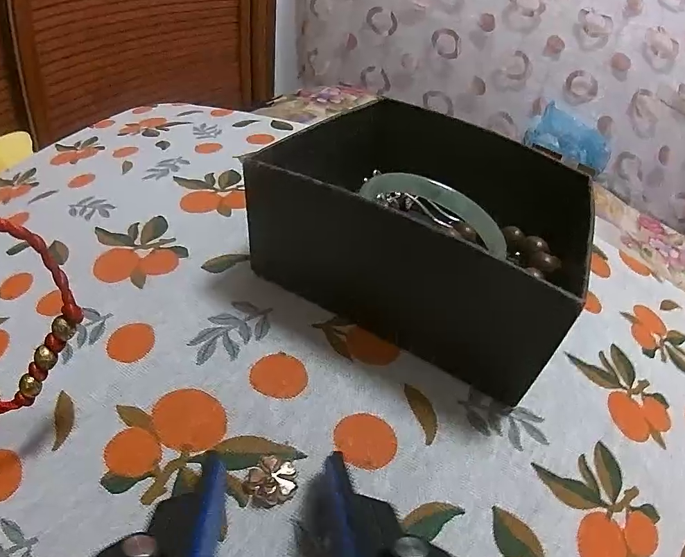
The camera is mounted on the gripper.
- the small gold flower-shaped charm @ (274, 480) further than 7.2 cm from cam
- yes
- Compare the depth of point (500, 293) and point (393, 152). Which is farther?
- point (393, 152)
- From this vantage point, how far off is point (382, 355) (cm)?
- about 16.3 cm
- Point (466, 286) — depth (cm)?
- about 13.4 cm
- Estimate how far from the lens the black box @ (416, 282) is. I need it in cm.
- about 14.5 cm
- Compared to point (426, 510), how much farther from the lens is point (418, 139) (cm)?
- about 12.4 cm
